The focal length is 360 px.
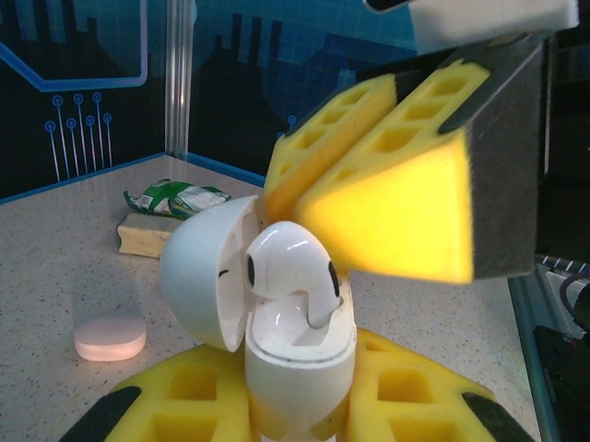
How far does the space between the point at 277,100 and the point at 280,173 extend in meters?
0.668

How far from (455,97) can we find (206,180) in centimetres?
66.1

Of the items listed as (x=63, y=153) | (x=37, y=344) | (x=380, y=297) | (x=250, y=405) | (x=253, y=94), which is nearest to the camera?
(x=250, y=405)

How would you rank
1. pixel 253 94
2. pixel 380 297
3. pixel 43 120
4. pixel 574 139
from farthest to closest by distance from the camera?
pixel 253 94, pixel 43 120, pixel 380 297, pixel 574 139

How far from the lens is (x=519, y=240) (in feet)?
0.283

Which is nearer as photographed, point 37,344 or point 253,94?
point 37,344

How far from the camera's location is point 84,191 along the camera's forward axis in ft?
1.896

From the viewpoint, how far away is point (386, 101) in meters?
0.110

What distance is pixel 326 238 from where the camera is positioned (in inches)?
3.04

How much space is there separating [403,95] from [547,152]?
0.145 ft

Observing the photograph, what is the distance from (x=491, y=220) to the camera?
7.7cm

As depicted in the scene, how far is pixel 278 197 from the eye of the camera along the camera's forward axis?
0.089m

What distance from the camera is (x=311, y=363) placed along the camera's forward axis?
0.057 m

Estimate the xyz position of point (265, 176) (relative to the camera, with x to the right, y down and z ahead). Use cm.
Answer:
(-6.6, -9.8, 80.0)

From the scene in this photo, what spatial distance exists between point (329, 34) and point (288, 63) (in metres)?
0.095

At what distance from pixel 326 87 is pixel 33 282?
1.803 feet

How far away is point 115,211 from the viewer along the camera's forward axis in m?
0.542

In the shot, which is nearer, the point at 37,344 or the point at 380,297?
the point at 37,344

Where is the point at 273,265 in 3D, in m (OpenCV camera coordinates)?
(-0.004, 0.008, 0.065)

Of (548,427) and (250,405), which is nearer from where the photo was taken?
(250,405)

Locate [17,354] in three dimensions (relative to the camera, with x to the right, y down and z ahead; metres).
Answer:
(-0.239, 0.116, 0.306)

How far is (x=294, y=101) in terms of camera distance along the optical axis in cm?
70.9

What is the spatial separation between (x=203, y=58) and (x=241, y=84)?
0.338 ft
